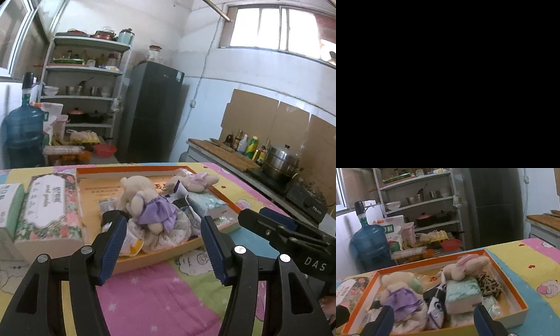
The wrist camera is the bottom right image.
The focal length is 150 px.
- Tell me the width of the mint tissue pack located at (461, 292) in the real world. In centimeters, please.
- From the image, the width of the mint tissue pack located at (461, 292) is estimated at 4.9cm.
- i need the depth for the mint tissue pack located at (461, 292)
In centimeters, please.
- The depth at the mint tissue pack located at (461, 292) is 21.0cm.
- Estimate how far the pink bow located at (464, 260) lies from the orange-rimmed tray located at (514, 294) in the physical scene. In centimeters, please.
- The distance of the orange-rimmed tray located at (514, 294) from the pink bow located at (464, 260) is about 10.3cm.
